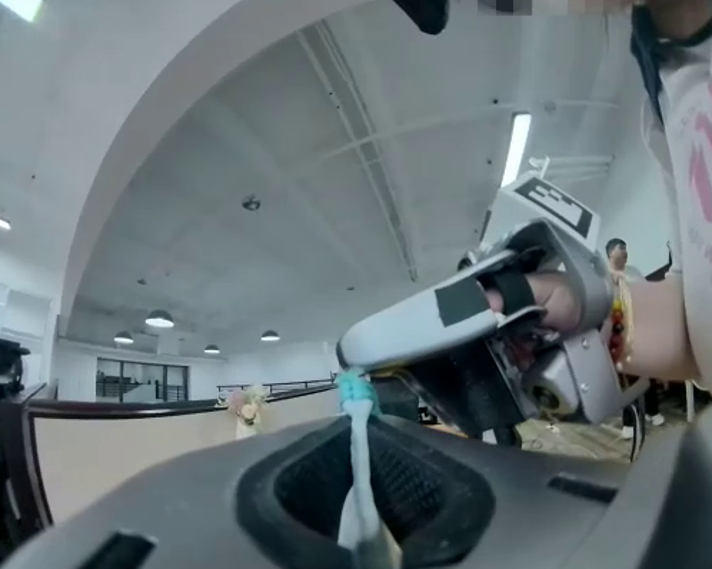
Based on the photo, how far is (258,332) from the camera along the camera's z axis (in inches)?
234.16

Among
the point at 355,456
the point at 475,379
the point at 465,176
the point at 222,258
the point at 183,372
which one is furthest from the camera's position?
the point at 183,372

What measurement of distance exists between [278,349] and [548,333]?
6708mm

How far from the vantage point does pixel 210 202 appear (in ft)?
9.137

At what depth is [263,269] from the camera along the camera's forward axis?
14.836 feet

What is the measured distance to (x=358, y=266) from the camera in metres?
5.048

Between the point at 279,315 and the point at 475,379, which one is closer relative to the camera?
the point at 475,379

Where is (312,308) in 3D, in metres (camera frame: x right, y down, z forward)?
(-1.214, 0.646, 5.872)

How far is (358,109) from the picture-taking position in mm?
1889

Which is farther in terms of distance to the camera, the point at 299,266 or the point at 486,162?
the point at 299,266

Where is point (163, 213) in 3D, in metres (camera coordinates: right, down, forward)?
(-3.025, -1.208, 2.694)

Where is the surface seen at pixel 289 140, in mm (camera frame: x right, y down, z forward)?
(-767, -1709, 2269)

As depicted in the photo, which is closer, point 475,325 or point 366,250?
point 475,325

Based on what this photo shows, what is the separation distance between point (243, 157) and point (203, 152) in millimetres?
503

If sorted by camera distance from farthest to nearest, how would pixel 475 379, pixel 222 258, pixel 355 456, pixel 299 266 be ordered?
1. pixel 299 266
2. pixel 222 258
3. pixel 475 379
4. pixel 355 456

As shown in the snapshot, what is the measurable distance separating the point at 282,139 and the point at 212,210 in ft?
5.297

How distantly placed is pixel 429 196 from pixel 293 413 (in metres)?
3.406

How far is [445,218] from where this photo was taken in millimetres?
3718

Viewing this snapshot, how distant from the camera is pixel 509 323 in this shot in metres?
0.096

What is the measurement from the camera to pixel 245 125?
1.966m

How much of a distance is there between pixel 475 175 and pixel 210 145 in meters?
3.478

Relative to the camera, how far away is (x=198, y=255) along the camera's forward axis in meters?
3.673

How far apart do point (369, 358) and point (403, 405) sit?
171.9cm
